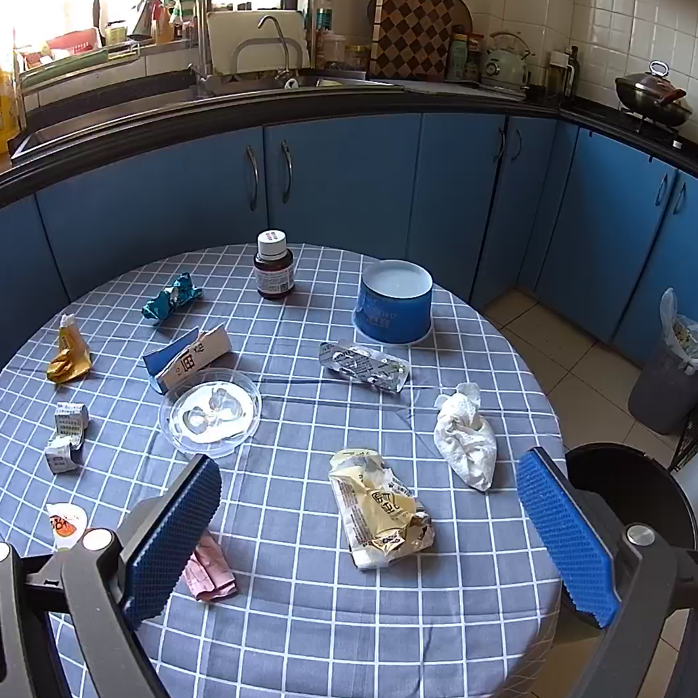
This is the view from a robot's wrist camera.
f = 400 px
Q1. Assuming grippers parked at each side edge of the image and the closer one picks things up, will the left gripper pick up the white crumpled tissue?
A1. no

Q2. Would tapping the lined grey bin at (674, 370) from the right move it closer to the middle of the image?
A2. yes

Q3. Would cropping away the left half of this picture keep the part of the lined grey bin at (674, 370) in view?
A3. yes

